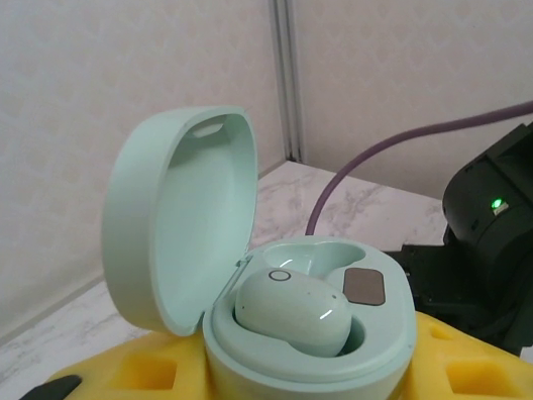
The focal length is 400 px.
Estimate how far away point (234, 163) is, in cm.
11.5
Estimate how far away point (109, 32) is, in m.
0.53
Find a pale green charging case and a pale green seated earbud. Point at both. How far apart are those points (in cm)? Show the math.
Pale green charging case: at (309, 384), depth: about 6.3 cm
Pale green seated earbud: at (289, 313), depth: about 7.3 cm
Offset in the image plane: about 1.0 cm
Depth offset = 7.3 - 6.3 = 1.0 cm
Straight-line distance = sqrt(offset in the image plane^2 + depth offset^2) = sqrt(1.0^2 + 1.0^2) = 1.4 cm
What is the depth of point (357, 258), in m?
0.10
